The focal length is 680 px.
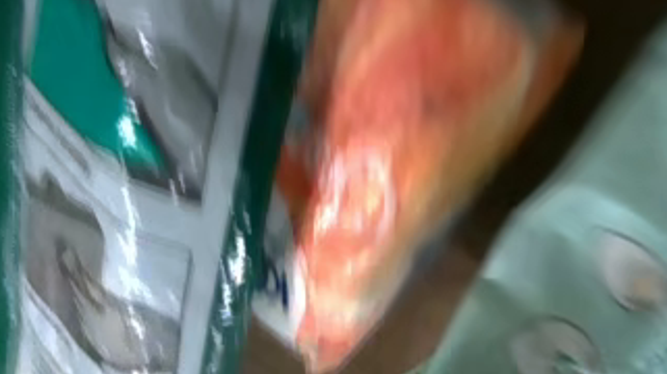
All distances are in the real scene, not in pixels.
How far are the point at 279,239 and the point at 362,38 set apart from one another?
42 mm

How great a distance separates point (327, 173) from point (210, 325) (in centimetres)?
4.3

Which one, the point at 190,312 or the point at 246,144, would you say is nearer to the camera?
the point at 246,144

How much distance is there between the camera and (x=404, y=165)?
0.105 metres

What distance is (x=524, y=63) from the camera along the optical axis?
94mm

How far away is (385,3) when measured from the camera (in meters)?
0.094

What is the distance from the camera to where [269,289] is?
12.8 centimetres

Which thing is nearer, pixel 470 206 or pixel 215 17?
pixel 215 17

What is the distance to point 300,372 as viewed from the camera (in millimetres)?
161

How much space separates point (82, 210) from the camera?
13.8cm

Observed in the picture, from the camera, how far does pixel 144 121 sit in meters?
0.120

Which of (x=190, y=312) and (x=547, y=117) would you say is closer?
(x=547, y=117)

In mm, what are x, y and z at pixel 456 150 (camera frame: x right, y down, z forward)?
(19, -6, 102)

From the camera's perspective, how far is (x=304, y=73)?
0.105 m

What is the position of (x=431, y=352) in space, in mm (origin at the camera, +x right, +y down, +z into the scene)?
(20, 34, 139)

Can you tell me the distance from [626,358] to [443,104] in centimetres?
6.1

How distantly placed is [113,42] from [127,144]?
0.060ft

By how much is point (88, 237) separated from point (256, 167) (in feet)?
0.155

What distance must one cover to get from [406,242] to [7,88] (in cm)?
8.6

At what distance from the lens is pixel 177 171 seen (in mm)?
121

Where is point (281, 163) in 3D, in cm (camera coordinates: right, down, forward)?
(-0.9, -0.4, 11.5)
